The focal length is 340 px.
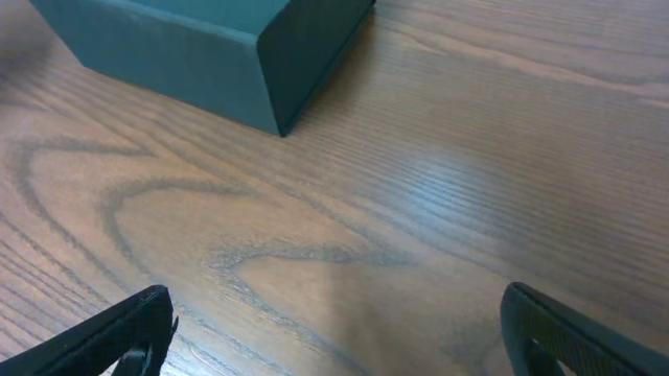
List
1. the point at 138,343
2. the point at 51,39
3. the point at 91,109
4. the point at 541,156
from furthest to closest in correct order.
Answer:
the point at 51,39
the point at 91,109
the point at 541,156
the point at 138,343

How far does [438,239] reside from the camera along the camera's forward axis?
197 mm

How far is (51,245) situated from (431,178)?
0.800 ft

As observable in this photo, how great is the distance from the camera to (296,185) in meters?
0.222

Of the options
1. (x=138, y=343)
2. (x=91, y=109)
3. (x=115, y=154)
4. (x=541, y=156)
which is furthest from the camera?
(x=91, y=109)

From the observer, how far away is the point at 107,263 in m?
0.202

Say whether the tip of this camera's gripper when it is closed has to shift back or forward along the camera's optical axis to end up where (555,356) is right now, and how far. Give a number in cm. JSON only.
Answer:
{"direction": "back", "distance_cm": 2.4}

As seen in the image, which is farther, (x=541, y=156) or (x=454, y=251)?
(x=541, y=156)

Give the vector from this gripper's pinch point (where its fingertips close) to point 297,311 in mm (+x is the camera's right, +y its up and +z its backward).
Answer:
(-18, -32, -87)

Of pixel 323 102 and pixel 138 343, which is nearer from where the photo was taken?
pixel 138 343

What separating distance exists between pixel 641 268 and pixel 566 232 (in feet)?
0.127

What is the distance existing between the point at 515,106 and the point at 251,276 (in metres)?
0.217

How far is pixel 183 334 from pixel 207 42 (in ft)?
0.526

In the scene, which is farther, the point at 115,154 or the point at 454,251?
the point at 115,154

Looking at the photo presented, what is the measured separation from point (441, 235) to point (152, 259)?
17.3 centimetres

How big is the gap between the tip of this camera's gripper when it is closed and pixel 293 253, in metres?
0.106

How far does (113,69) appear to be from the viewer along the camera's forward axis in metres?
0.272

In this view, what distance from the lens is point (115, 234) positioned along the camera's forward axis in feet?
0.697

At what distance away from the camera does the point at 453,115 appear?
0.244m

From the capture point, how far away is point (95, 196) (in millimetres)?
228

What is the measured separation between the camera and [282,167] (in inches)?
9.06

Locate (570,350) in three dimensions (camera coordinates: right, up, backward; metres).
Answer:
(0.047, -0.032, -0.066)

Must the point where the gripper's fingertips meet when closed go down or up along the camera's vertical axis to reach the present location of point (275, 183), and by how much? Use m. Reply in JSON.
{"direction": "up", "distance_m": 0.037}

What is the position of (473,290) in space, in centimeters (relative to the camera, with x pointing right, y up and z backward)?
(7.6, -5.6, -18.1)

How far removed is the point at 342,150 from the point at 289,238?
2.82 inches

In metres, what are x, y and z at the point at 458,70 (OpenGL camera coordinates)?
(0.100, 0.092, -0.267)

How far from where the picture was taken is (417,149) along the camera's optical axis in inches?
9.08
